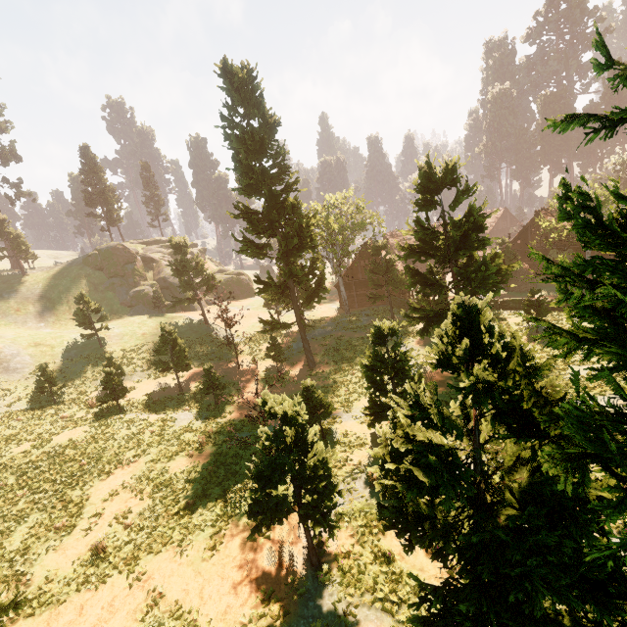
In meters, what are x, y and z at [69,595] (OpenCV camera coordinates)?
(-8.63, 9.95, 11.07)

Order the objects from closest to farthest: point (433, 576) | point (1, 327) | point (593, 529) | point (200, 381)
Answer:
point (593, 529) < point (433, 576) < point (200, 381) < point (1, 327)

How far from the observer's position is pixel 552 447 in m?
3.54

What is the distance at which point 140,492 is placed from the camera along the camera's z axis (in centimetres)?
1546

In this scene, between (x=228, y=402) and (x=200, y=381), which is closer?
(x=228, y=402)

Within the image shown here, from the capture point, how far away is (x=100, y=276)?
45.7 meters

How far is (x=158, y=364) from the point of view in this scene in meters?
25.8

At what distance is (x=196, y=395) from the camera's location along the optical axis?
87.6 feet

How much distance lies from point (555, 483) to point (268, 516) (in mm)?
7283

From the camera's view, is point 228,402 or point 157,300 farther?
point 157,300

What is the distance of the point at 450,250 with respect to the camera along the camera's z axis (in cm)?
1959

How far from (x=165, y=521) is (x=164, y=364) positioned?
14816 mm

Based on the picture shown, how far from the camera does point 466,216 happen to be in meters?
17.6

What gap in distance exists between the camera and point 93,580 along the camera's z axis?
1139 cm

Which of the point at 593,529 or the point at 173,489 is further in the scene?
the point at 173,489

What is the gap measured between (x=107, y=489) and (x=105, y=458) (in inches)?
101

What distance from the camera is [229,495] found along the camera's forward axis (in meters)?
14.2

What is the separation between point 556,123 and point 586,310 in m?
1.97

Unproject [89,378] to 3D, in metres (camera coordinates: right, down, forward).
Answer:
(-21.12, 6.15, 29.58)

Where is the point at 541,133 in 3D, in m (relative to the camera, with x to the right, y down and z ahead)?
(55.81, -44.05, 76.81)

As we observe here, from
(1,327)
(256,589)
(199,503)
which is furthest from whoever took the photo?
(1,327)

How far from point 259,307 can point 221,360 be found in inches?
686

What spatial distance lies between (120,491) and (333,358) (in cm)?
1850
